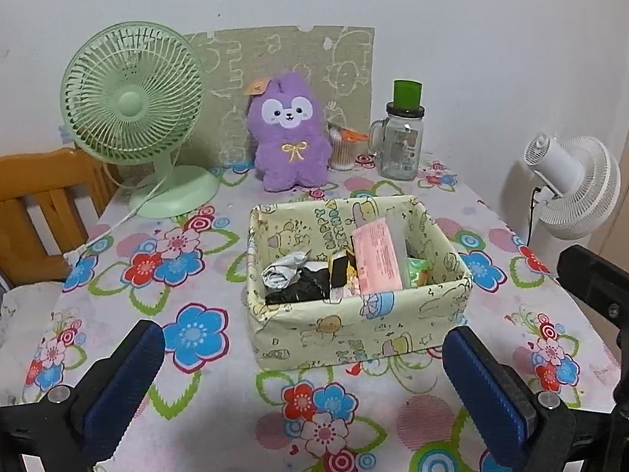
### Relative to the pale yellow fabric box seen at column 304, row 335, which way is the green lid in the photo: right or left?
Right.

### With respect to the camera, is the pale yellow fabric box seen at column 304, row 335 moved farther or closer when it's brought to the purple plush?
Farther.

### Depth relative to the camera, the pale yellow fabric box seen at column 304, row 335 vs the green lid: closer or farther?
Closer.

